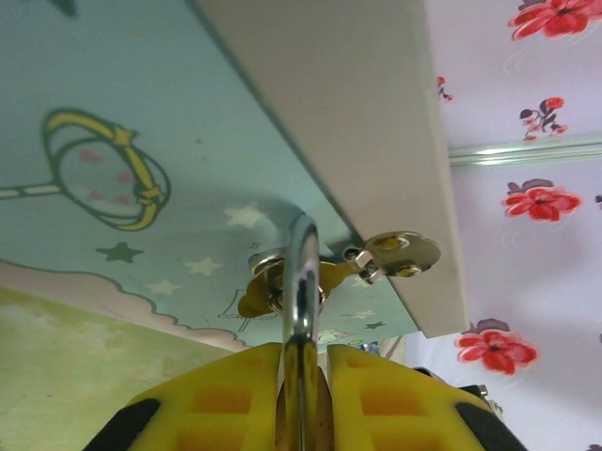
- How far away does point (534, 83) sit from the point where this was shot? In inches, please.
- 22.4in
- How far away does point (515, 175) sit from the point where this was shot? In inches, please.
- 27.6in
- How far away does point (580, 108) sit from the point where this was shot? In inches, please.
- 23.6in
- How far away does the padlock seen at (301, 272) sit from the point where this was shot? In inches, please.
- 2.6in
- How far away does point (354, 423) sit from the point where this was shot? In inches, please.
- 2.3in
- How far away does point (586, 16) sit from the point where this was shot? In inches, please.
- 18.3in
